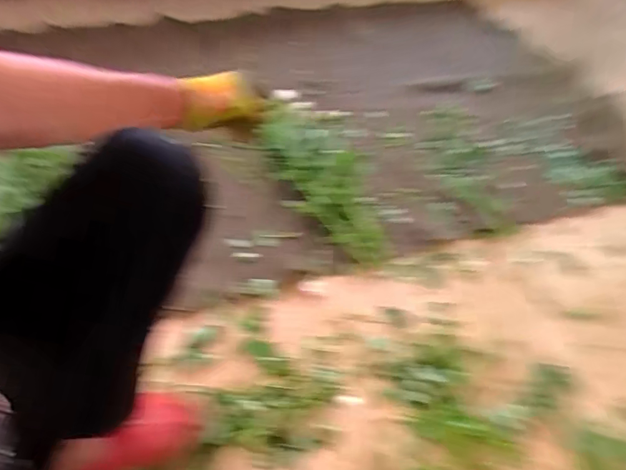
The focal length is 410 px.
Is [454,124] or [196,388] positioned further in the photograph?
[454,124]

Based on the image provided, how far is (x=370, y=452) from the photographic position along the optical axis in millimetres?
588

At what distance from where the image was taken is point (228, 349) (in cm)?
66.5

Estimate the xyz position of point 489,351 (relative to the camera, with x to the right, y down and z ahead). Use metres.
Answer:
(0.296, 0.196, 0.696)

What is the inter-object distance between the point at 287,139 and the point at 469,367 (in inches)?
23.90

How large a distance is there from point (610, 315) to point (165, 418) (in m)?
0.771

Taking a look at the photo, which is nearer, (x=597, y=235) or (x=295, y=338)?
(x=295, y=338)

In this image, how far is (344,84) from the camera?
1.161 metres

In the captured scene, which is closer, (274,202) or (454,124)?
(274,202)

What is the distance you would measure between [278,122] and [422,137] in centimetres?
35.9

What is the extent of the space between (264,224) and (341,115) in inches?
15.67

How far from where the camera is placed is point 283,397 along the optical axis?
0.623 m

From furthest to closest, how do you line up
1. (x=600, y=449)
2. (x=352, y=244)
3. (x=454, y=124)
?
(x=454, y=124) > (x=352, y=244) > (x=600, y=449)

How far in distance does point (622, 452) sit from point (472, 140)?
0.696 m

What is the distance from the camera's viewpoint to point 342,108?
1.083 meters

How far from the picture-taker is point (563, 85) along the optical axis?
1240 mm

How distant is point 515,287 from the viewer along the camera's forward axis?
0.774 metres

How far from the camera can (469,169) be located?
960mm

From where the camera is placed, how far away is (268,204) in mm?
876

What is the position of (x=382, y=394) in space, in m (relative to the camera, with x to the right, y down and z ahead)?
(0.108, 0.247, 0.641)

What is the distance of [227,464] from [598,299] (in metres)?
0.704

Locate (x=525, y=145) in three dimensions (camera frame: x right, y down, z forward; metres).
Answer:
(0.536, -0.226, 1.047)

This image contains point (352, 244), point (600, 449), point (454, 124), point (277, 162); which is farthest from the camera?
point (454, 124)
